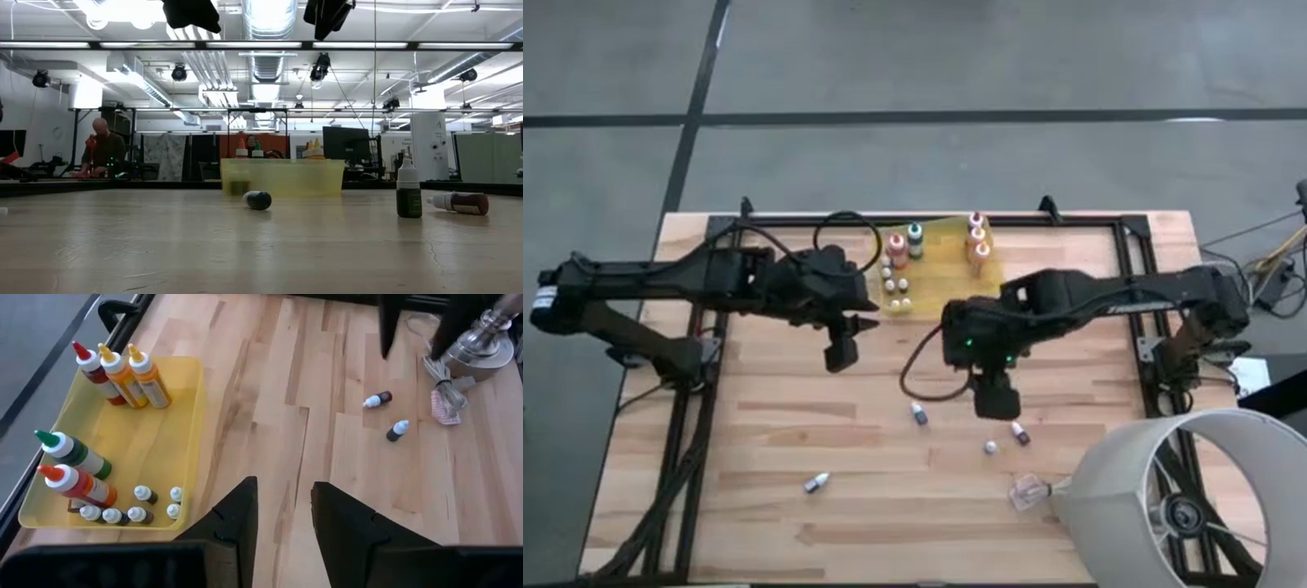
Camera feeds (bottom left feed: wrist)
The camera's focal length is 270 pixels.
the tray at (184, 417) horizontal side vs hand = left
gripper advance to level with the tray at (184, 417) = 32.4 centimetres
